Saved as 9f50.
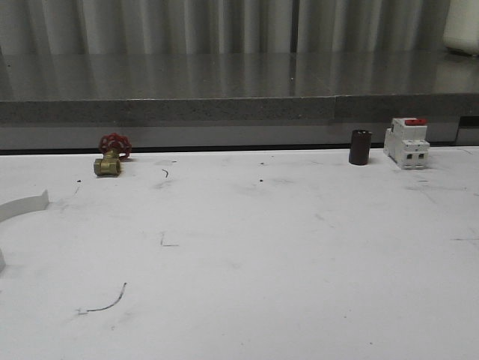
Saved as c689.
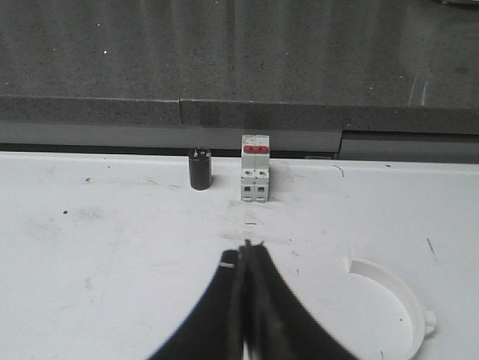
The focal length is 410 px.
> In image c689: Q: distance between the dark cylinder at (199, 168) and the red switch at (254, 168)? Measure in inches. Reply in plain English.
About 2.9 inches.
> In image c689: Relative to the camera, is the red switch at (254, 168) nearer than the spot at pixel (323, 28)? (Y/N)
Y
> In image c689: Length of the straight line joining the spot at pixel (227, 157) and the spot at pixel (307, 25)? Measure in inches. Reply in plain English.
approx 13.3 inches
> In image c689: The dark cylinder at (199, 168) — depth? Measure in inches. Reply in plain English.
21.3 inches, roughly.
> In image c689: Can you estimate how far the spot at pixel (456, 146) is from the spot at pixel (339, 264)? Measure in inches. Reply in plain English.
Around 10.9 inches, point to point.
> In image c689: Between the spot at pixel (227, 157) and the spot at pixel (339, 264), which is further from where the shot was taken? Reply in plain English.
My answer is the spot at pixel (227, 157).
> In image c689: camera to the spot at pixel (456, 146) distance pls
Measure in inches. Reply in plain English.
23.5 inches, roughly.
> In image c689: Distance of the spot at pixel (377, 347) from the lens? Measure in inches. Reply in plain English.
About 15.5 inches.
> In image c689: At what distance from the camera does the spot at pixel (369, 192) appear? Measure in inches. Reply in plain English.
That's 22.0 inches.
